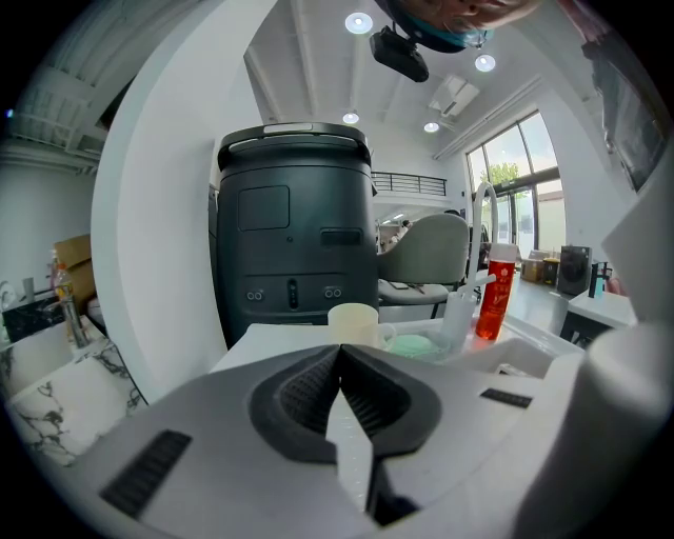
distance camera the point at (x=338, y=350)
I need it in cm. Reply in plain English. -> Relative to the camera, the point at (x=338, y=350) sits at a depth of 10.0cm.
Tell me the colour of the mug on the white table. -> The mug is cream-coloured.
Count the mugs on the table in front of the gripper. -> One mug.
Looking at this photo, is the point at (x=378, y=130) or the point at (x=334, y=220) farther from where the picture was taken? Reply in plain English. -> Between the point at (x=378, y=130) and the point at (x=334, y=220), the more distant from the lens is the point at (x=378, y=130).
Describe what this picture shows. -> A gripper faces a white table holding a cream mug and a red bottle with a white cap, with a large black machine, a grey chair and tall windows in the bright room behind.
Let me know how far beyond the point at (x=370, y=411) the spot at (x=294, y=232) sits along the viewing direction. I need it in cm. Reply in plain English. -> How much farther the spot at (x=294, y=232) is than the point at (x=370, y=411) from the camera: 34.5cm.
Quick one: depth of the point at (x=393, y=218)? I need it in cm. Reply in plain English. -> Looking through the camera, the point at (x=393, y=218) is about 575.6cm away.
